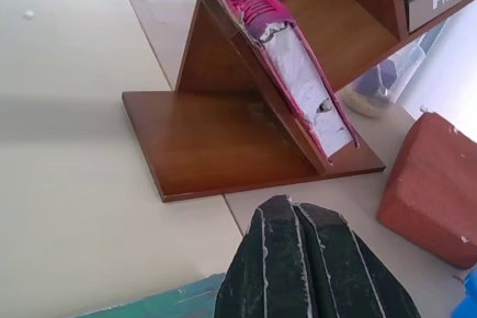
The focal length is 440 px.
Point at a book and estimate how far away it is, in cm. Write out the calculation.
Pixel: (260, 16)
Edges: (242, 33), (283, 5)
Size in pixels = √((283 − 242)² + (33 − 5)²) = 50 px
Physical size ≈ 2.9 cm
Depth = focal length × physical size ÷ size in pixels = 440 × 2.9 ÷ 50 = 25.5 cm
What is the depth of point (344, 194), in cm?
49.9
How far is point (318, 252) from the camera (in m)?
0.07
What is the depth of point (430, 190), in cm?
50.0
